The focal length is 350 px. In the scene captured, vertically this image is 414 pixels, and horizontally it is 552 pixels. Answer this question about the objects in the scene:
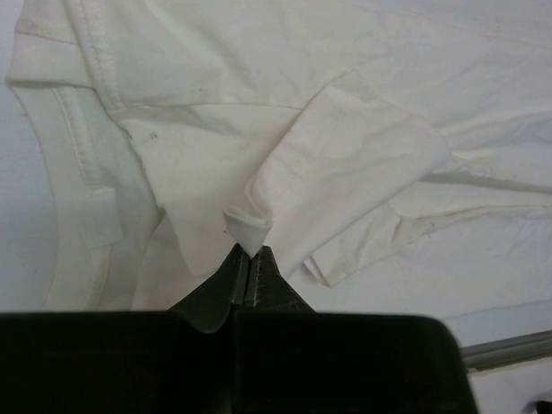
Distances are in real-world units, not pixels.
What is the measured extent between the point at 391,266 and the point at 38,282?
255mm

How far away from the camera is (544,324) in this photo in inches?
15.67

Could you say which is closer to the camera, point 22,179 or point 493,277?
point 22,179

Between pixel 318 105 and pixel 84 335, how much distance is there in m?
0.222

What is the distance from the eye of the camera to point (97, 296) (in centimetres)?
21.8

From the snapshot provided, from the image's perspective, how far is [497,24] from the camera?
274 millimetres

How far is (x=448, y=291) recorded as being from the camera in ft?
1.078

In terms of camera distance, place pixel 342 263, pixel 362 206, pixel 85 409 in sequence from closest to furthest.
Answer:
1. pixel 85 409
2. pixel 362 206
3. pixel 342 263

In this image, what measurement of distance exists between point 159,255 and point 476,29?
0.282 meters

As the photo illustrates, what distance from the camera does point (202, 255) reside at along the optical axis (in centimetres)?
22.2

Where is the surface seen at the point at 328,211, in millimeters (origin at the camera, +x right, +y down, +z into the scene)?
(33, 3, 229)

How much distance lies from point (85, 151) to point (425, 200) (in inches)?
9.83

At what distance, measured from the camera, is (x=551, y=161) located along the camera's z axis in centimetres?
33.2

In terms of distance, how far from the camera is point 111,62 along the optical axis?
0.185m

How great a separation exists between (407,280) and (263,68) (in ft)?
0.692

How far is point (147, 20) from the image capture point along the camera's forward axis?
0.187 metres

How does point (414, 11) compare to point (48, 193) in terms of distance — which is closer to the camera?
point (48, 193)

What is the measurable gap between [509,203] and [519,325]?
15.0 centimetres

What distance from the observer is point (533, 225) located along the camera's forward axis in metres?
0.346

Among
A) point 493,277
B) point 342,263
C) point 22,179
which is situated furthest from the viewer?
point 493,277

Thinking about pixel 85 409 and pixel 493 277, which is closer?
pixel 85 409

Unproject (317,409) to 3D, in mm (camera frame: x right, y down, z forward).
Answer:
(3, 17, 29)

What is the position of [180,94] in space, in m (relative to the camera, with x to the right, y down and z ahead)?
(-0.055, -0.065, 0.203)
